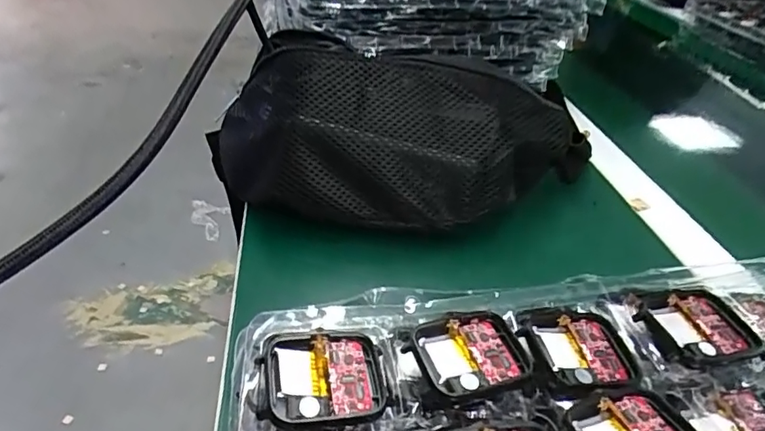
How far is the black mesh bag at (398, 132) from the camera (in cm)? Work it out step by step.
Opposite edges: (210, 147), (587, 139)
Real span ≈ 26.9 cm
Apparent span = √((587 - 210)² + (147 - 139)²) = 377 px
Focal length ≈ 520 px
Depth = focal length × real span / apparent span = 520 × 26.9 / 377 = 37.1 cm
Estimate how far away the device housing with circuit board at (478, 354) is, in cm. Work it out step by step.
Opposite edges: (415, 354), (528, 355)
Real span ≈ 4.6 cm
Apparent span = √((528 - 415)² + (355 - 354)²) = 113 px
Depth = focal length × real span / apparent span = 520 × 4.6 / 113 = 21.2 cm
